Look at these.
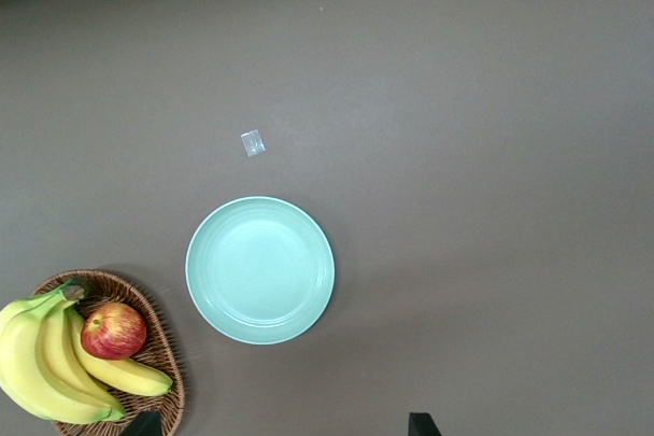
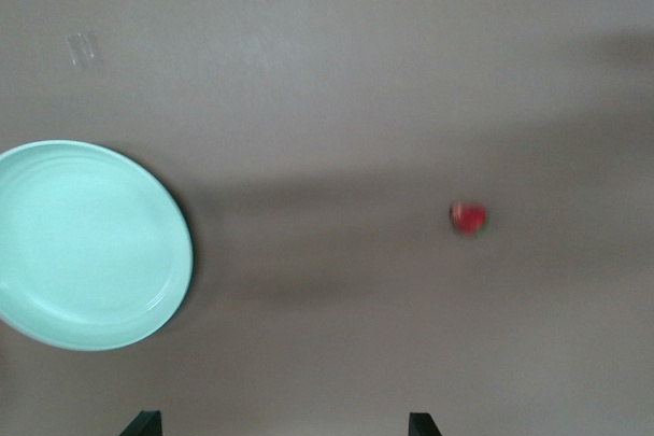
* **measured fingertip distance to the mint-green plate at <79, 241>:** 321 mm
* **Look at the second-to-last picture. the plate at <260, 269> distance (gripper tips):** 415 mm
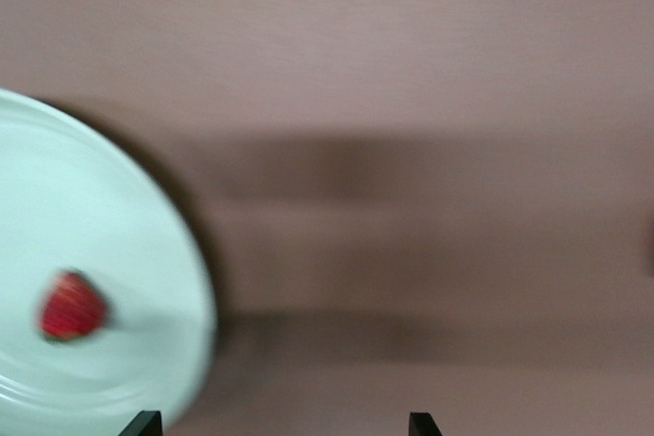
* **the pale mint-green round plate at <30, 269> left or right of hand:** Left
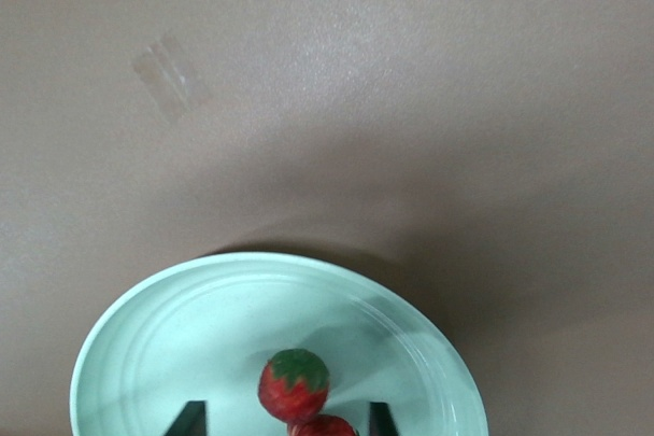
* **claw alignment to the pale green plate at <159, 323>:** Left 64 mm and up 30 mm
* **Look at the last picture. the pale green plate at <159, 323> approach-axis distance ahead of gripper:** 39 mm
